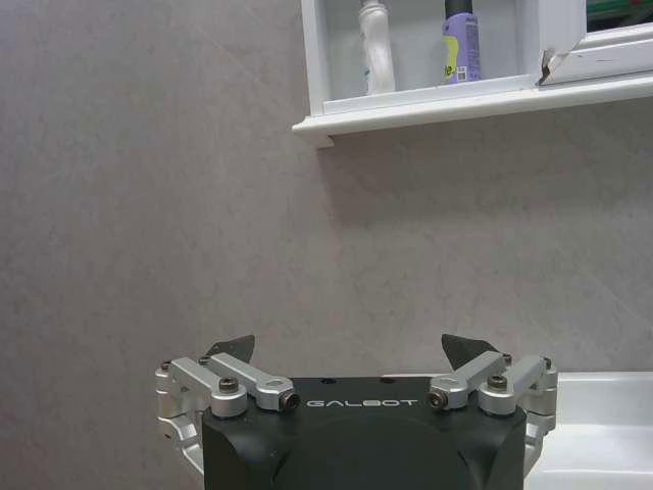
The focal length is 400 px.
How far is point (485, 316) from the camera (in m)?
0.60
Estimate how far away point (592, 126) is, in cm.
54.9
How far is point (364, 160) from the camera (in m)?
0.61
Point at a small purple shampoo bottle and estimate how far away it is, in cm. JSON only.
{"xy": [461, 25], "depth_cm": 50.3}
